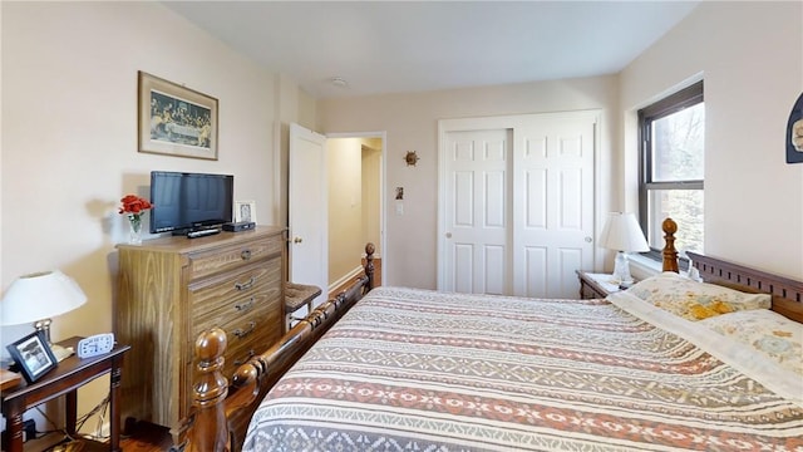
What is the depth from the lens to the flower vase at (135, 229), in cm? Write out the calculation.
Edge pixels: (135, 214), (135, 244)
Real span parallel to the image plane ≈ 16.5 cm
Span in the image = 244 − 214 = 30 px
Focal length ≈ 340 px
Distance from the camera = focal length × real span ÷ span in the image = 340 × 16.5 ÷ 30 = 187.0 cm
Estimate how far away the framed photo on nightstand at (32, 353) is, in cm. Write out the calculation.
Edge pixels: (23, 336), (43, 376)
Real span parallel to the image plane ≈ 17.5 cm
Span in the image = √((43 − 23)² + (376 − 336)²) = 45 px
Distance from the camera = focal length × real span ÷ span in the image = 340 × 17.5 ÷ 45 = 132.2 cm
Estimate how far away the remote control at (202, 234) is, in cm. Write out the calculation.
Edge pixels: (186, 236), (221, 230)
Real span parallel to the image plane ≈ 22.0 cm
Span in the image = √((221 − 186)² + (236 − 230)²) = 36 px
Distance from the camera = focal length × real span ÷ span in the image = 340 × 22.0 ÷ 36 = 207.8 cm
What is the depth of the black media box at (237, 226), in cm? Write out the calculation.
Edge pixels: (222, 228), (255, 225)
Real span parallel to the image plane ≈ 23.8 cm
Span in the image = √((255 − 222)² + (228 − 225)²) = 33 px
Distance from the camera = focal length × real span ÷ span in the image = 340 × 23.8 ÷ 33 = 245.2 cm
